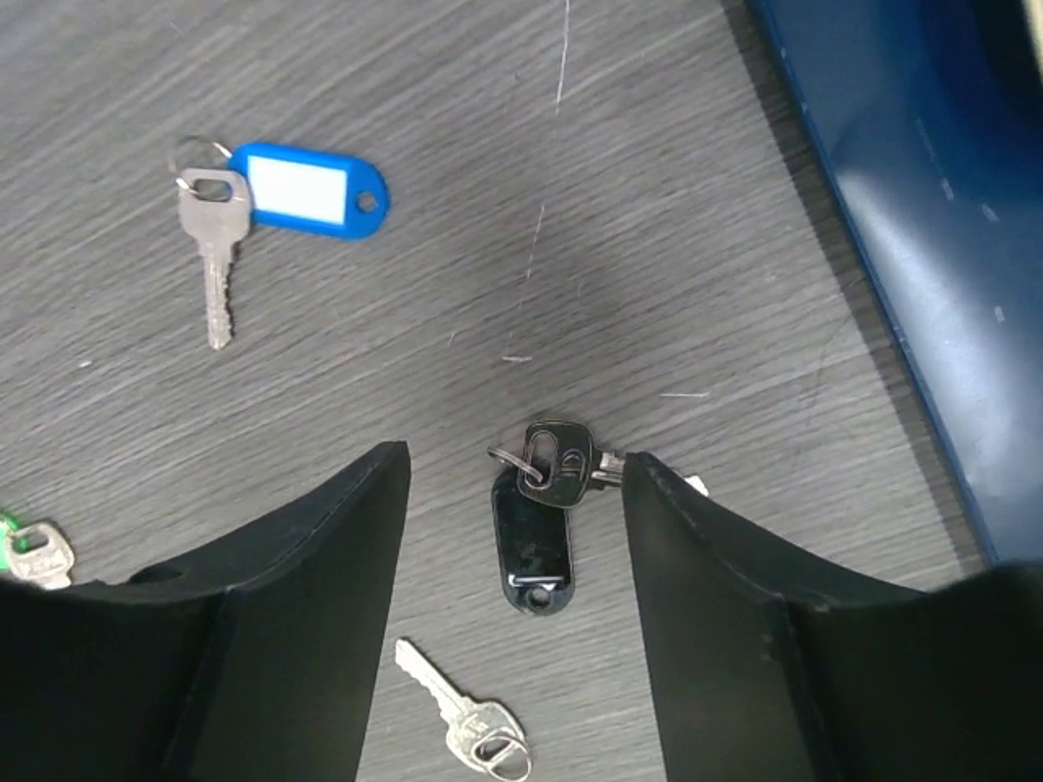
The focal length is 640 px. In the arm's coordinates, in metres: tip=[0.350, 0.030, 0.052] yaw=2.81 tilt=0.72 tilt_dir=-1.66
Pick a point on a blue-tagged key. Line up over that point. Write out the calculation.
Blue-tagged key: pixel (328, 194)
Going straight down, the gripper lands at: (538, 432)
Offset right in the image ≈ -0.059 m
Offset up in the image ≈ 0.066 m
Image right, in the arm's axes = (cos(yaw), sin(yaw)) = (cos(2.81), sin(2.81)) = (-0.946, 0.326)
Image up, in the arm's axes = (-sin(yaw), cos(yaw)) = (-0.326, -0.946)
Move = offset right * image right + offset up * image up = -0.059 * (-0.946, 0.326) + 0.066 * (-0.326, -0.946) = (0.034, -0.082) m
New position = tip + move = (0.350, 0.030) + (0.034, -0.082) = (0.384, -0.052) m
Length of the move = sqrt(0.034^2 + (-0.082)^2) = 0.089 m
Already lined up (within 0.02 m)? 0.089 >= 0.02, so no
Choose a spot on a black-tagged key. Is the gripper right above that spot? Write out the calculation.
Black-tagged key: pixel (533, 546)
Going straight down, the gripper lands at: (538, 432)
Offset right in the image ≈ -0.002 m
Offset up in the image ≈ -0.034 m
Image right, in the arm's axes = (cos(yaw), sin(yaw)) = (cos(2.81), sin(2.81)) = (-0.946, 0.326)
Image up, in the arm's axes = (-sin(yaw), cos(yaw)) = (-0.326, -0.946)
Move = offset right * image right + offset up * image up = -0.002 * (-0.946, 0.326) + (-0.034) * (-0.326, -0.946) = (0.013, 0.032) m
New position = tip + move = (0.350, 0.030) + (0.013, 0.032) = (0.363, 0.062) m
Length of the move = sqrt(0.013^2 + 0.032^2) = 0.035 m
Lined up (within 0.02 m)? 0.035 >= 0.02, so no
